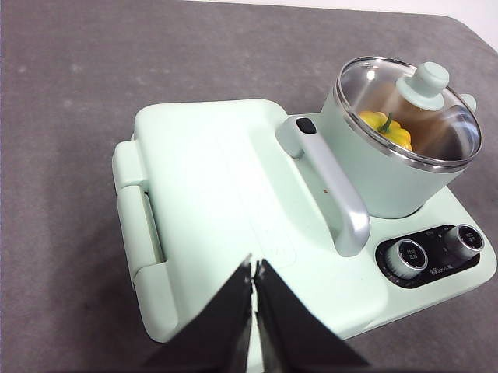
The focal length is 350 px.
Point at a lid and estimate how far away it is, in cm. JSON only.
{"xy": [377, 88], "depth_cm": 39.1}
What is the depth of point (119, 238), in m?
0.351
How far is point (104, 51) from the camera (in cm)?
51.6
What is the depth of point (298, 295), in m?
0.264
